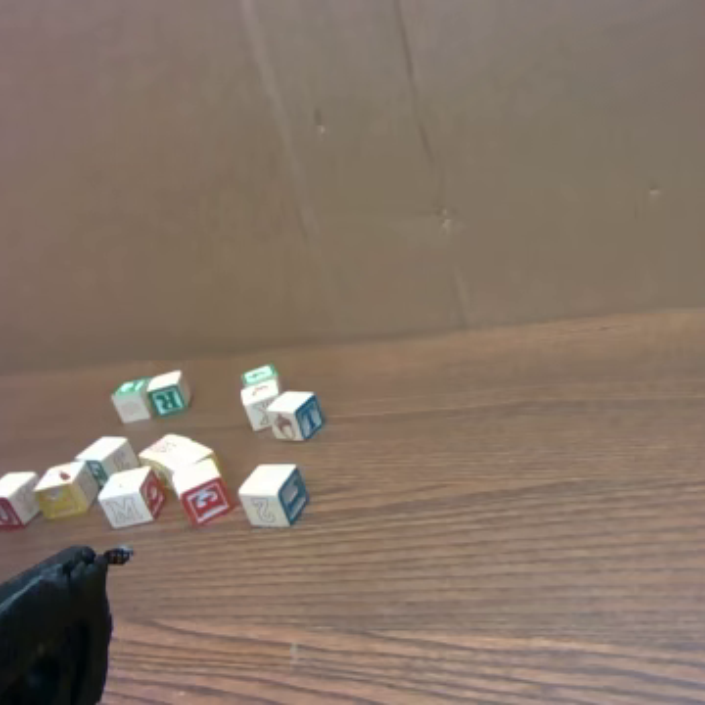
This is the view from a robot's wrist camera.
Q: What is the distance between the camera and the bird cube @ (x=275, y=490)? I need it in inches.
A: 16.4 inches
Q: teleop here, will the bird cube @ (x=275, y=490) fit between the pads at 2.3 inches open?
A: Yep
